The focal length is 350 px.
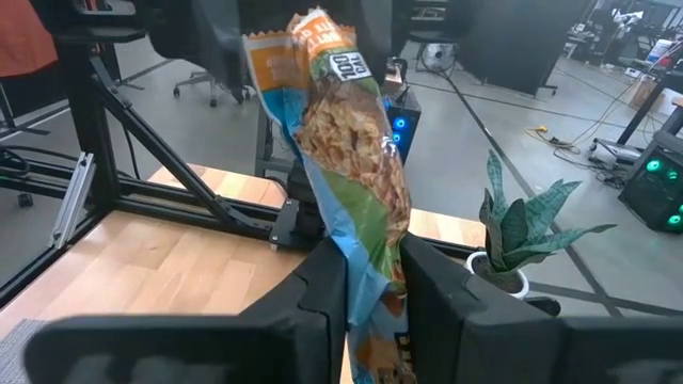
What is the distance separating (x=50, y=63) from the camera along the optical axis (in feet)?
8.283

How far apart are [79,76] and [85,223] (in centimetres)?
23.6

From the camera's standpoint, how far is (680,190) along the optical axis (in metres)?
2.537

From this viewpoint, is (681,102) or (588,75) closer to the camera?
(681,102)

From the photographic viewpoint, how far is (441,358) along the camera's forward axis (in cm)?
7.1

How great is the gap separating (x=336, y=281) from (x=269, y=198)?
25.49 inches

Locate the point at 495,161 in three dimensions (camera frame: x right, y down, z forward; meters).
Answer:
(0.231, -0.042, 0.513)

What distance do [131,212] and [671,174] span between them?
3.551m

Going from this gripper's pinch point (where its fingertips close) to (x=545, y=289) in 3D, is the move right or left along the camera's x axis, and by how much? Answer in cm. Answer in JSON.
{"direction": "right", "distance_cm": 112.4}

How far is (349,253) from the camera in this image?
88mm

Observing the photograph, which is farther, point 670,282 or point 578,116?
point 578,116

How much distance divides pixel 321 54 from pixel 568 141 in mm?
4585

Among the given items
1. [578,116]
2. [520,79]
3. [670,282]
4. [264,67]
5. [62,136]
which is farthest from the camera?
[520,79]

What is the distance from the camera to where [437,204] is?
2444mm

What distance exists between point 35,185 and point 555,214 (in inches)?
33.44

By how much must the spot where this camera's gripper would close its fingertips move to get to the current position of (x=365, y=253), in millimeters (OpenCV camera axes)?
(-4, -2, -22)

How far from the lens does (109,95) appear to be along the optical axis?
50.2 centimetres

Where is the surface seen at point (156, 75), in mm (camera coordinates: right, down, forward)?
(-1895, -1175, 3521)

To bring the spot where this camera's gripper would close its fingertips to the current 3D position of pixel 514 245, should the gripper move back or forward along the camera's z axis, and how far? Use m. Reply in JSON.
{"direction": "forward", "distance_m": 0.368}

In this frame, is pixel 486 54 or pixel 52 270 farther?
pixel 486 54

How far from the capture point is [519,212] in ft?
1.529

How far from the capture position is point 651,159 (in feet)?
9.269

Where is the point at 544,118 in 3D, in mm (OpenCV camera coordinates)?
(2611, -905, 4389)

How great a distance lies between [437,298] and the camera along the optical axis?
7.1 cm

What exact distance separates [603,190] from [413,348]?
3809 millimetres

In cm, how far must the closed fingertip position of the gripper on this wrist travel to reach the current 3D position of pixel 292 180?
43.4

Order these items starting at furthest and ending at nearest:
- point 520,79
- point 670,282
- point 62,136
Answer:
point 520,79, point 62,136, point 670,282
